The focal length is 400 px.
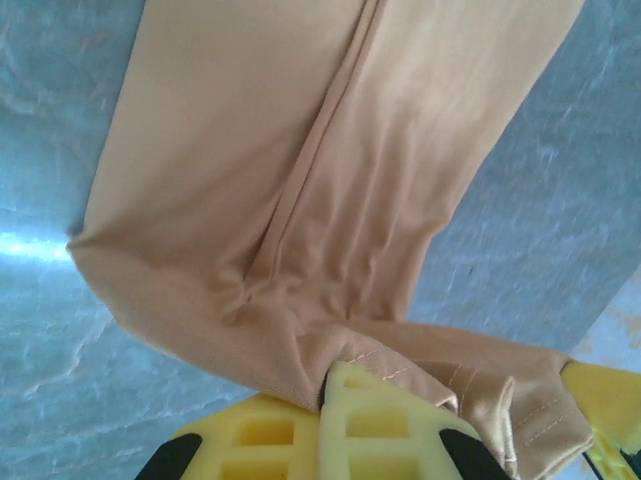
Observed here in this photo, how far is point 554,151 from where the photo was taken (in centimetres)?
28.7

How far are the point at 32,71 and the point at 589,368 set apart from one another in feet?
0.788

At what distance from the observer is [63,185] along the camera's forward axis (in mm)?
143

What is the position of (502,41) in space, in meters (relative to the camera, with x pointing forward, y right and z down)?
(0.211, 0.101, -0.108)

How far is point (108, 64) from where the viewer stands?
132 millimetres

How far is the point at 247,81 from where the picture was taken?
15.7 centimetres

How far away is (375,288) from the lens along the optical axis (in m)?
0.247

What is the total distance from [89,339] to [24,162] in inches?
3.33

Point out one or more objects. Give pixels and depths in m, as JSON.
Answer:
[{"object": "cloth", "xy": [299, 201], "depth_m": 0.191}]

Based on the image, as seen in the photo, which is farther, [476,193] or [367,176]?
[476,193]

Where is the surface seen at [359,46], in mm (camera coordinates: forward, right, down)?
(171, 19, -85)

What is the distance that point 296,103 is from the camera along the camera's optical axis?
172 millimetres

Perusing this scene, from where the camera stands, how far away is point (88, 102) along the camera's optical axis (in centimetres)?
13.5

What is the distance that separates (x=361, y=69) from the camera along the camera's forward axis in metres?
0.174

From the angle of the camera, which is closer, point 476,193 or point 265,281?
point 265,281

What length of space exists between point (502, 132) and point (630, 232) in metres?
0.311

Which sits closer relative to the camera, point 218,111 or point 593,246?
point 218,111

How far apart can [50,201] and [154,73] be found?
61 mm
